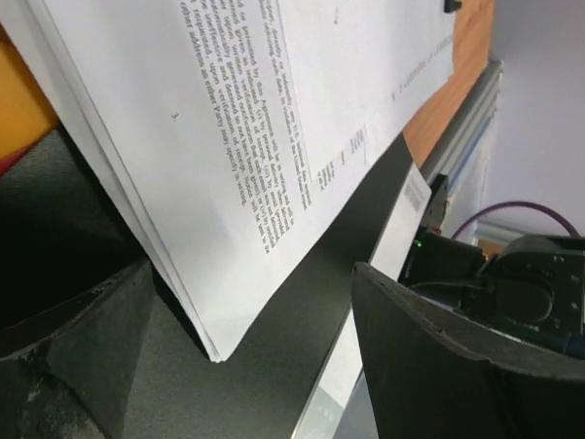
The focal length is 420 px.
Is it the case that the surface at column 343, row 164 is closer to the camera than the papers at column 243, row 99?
No
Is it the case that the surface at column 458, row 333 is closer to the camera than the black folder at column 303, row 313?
Yes
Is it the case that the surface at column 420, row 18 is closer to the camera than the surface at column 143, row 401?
No
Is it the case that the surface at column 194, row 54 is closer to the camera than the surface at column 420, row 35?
Yes
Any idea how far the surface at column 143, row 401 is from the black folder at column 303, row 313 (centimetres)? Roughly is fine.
10
